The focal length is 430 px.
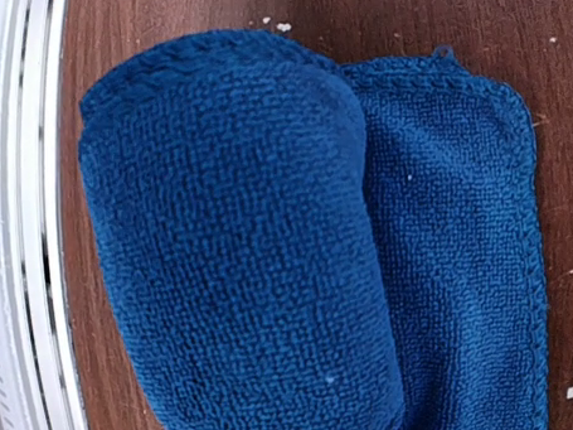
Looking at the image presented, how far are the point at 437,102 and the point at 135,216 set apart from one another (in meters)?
0.065

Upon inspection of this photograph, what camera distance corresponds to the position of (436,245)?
0.280 feet

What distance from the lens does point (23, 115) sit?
0.648 ft

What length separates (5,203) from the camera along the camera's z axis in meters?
0.209

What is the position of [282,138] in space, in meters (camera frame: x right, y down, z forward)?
(-0.001, -0.011, 0.062)

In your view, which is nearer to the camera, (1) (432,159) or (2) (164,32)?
(1) (432,159)

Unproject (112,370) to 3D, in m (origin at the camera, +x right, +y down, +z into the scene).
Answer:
(-0.074, 0.065, 0.162)

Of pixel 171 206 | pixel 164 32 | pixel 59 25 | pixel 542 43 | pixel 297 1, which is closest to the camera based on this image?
pixel 171 206

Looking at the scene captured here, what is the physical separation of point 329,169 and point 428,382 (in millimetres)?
55

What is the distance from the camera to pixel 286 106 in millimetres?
62

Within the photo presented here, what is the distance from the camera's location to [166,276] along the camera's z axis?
2.43 inches

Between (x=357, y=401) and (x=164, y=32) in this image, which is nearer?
(x=357, y=401)

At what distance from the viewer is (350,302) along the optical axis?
64mm

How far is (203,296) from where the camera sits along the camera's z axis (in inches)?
2.42

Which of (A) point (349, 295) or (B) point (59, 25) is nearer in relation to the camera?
(A) point (349, 295)

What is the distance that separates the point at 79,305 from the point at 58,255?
2.7 cm

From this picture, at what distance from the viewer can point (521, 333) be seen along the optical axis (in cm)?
8.0

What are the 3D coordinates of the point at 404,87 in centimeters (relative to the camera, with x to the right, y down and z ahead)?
(2.6, -2.8, 8.9)

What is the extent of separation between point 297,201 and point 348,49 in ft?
0.203

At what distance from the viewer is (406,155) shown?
0.088 m

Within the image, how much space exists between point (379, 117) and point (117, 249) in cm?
6.0

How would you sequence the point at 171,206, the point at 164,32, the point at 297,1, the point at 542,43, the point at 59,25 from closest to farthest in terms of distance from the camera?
1. the point at 171,206
2. the point at 542,43
3. the point at 297,1
4. the point at 164,32
5. the point at 59,25
